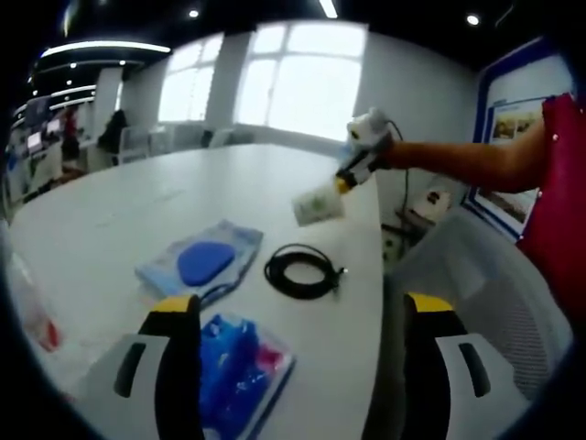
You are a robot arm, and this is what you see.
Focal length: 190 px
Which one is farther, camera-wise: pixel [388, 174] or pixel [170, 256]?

pixel [388, 174]

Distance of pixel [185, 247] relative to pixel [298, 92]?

around 2.53 meters

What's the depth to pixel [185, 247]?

around 0.28 meters

